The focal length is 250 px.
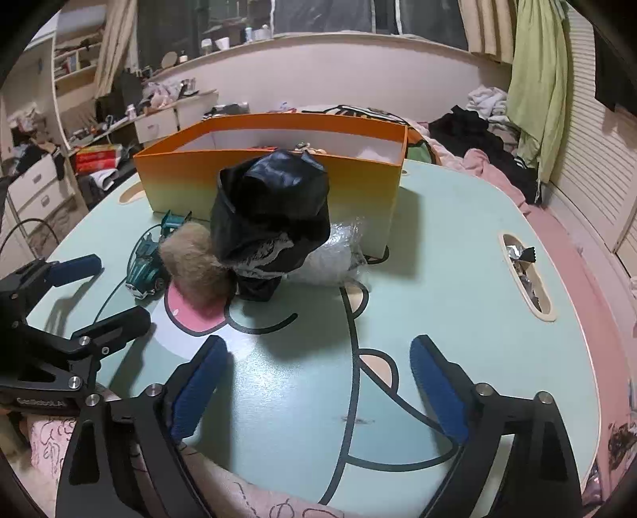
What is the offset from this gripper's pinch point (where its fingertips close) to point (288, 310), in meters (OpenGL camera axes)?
(-0.018, 0.014, -0.006)

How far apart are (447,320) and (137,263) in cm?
19.9

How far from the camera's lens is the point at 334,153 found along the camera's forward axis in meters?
0.23

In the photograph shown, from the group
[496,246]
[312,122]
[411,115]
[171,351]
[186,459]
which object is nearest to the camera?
[186,459]

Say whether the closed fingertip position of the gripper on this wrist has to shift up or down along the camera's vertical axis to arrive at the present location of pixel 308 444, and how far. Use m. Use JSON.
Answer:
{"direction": "down", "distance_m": 0.037}

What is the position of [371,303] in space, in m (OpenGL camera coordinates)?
(0.031, -0.018, -0.138)

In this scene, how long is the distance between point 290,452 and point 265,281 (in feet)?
0.28

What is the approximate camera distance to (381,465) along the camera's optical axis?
77mm

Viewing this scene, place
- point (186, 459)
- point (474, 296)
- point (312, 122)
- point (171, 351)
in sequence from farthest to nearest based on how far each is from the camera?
1. point (312, 122)
2. point (474, 296)
3. point (171, 351)
4. point (186, 459)

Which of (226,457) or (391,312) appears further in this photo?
(391,312)

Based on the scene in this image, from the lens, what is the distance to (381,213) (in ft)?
0.45

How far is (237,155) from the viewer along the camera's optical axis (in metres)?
0.14

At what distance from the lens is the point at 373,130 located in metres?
0.21

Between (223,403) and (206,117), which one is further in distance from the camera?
(206,117)

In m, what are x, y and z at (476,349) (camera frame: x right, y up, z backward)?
(0.090, -0.044, -0.113)

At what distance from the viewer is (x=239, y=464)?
0.08 metres

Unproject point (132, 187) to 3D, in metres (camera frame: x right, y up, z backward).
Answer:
(-0.285, 0.129, -0.282)

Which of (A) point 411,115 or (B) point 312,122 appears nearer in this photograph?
(B) point 312,122

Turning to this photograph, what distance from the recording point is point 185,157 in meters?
0.15

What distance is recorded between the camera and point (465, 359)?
0.360 ft

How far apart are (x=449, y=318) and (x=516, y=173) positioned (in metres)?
0.94

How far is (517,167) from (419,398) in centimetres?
107.8

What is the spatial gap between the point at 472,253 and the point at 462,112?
117.1 cm

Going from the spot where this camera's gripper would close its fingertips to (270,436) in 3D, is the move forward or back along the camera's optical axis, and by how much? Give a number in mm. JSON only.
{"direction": "back", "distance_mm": 42}

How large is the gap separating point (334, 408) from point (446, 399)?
0.05 m

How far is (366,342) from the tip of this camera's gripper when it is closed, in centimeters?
2.5

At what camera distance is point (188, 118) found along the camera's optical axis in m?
1.08
